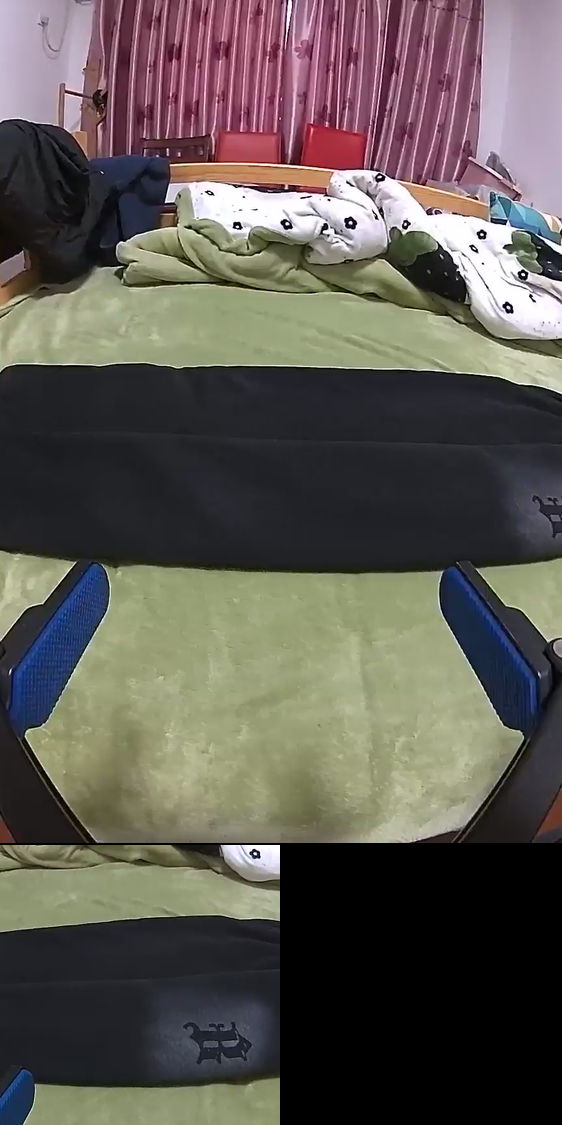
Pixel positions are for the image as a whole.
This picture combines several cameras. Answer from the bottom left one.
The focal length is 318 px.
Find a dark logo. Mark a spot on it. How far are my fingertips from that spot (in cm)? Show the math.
Where the fingertips would meet: at (169, 1066), depth ~ 12.9 cm
Dark logo: at (220, 1042), depth ~ 34.1 cm
Forward = object depth - fingertip depth = 34.1 - 12.9 = 21.2 cm
Right of the fingertips ~ 5.7 cm
Down from the fingertips ~ 3.2 cm
Straight-line distance = sqrt(forward**2 + right**2 + down**2) = sqrt(21.2**2 + 5.7**2 + 3.2**2) = 22.2 cm
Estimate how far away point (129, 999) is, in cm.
37.6
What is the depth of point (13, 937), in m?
0.521
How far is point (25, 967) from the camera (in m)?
0.455
